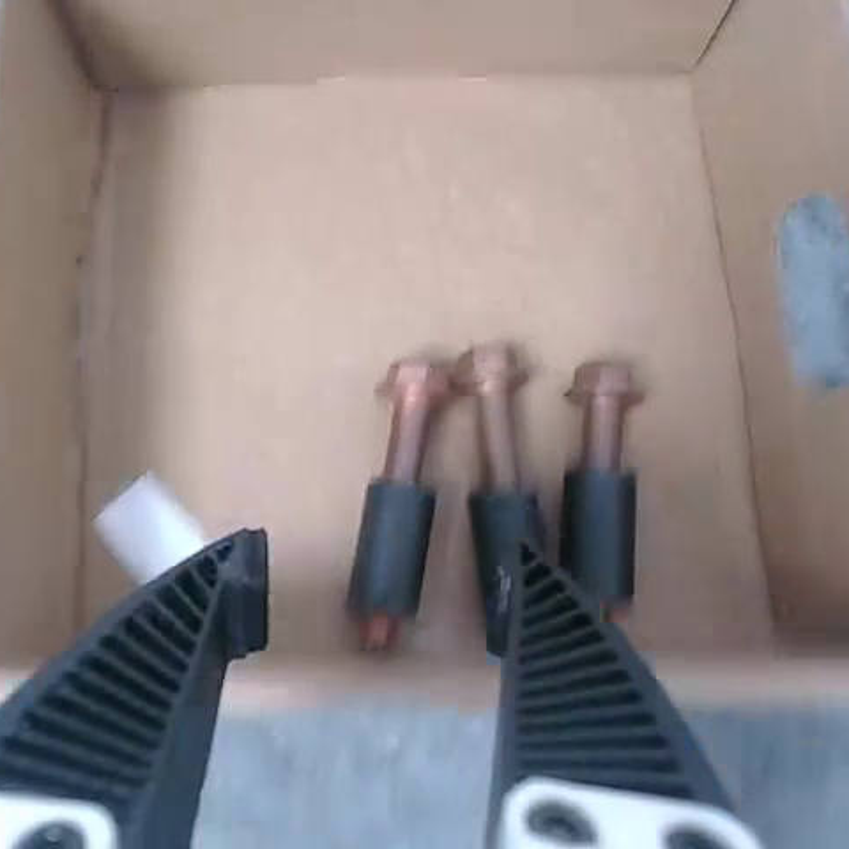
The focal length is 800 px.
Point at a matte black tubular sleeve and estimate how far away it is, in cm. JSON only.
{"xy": [393, 540], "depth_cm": 20.0}
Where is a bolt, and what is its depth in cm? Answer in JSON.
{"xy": [605, 390], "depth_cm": 20.6}
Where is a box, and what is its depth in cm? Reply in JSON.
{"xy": [248, 202], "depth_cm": 23.6}
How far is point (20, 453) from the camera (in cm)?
18.6
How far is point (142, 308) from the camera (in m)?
0.228
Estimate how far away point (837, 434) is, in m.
0.186
